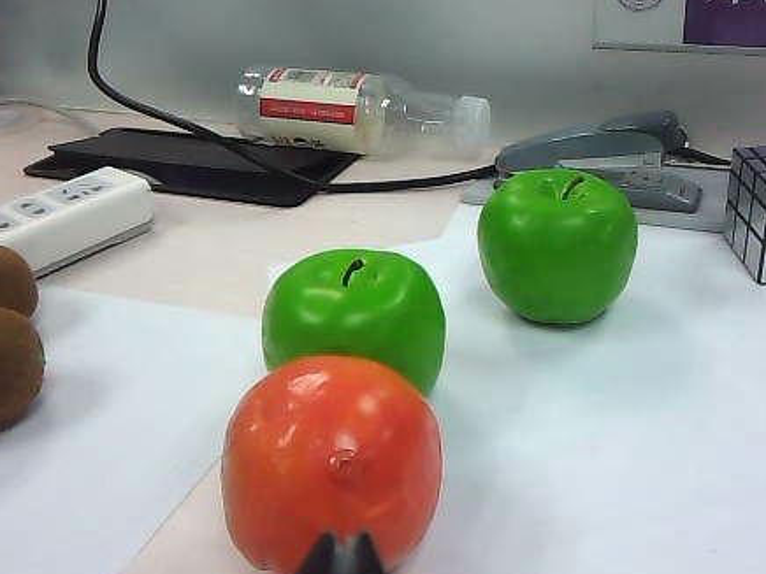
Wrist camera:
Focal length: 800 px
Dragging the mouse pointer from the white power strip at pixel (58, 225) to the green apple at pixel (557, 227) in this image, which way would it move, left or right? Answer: right
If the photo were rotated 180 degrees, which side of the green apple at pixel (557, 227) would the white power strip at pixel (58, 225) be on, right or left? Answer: right
